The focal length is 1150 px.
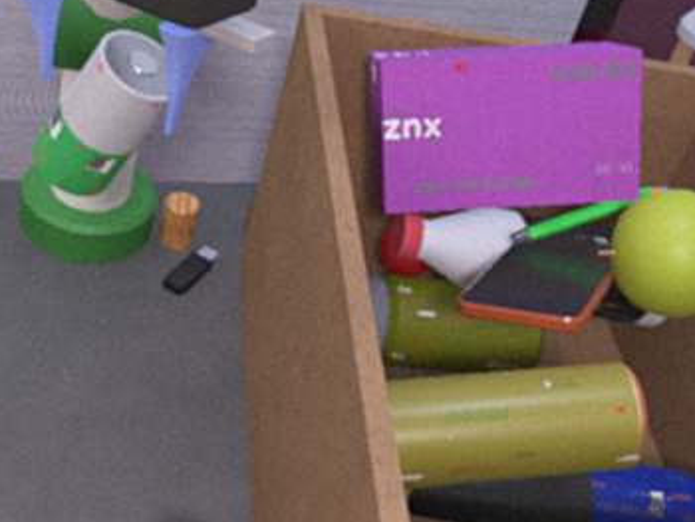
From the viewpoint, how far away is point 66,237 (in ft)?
2.581

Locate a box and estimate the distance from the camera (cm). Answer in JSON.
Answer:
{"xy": [505, 126], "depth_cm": 63.7}

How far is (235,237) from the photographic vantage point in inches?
34.19

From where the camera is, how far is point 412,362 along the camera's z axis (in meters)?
0.773

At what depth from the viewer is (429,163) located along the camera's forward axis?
639 mm

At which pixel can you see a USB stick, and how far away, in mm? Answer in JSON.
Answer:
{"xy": [189, 270], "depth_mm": 815}

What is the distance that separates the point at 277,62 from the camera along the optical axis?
1.135m

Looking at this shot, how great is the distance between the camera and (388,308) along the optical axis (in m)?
0.759

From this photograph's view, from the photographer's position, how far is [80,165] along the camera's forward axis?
0.434 metres

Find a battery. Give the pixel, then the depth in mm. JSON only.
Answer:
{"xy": [104, 114], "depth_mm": 415}
